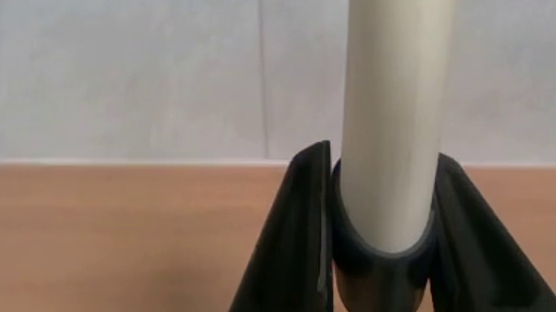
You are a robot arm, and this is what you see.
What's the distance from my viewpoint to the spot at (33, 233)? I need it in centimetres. approximately 61.5 cm
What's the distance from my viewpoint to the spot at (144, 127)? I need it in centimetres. approximately 73.1 cm
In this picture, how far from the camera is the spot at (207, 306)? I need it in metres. approximately 0.527 m
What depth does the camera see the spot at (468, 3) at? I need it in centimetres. approximately 59.6 cm
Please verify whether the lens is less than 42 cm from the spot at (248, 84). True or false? false
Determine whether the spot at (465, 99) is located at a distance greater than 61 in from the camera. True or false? false
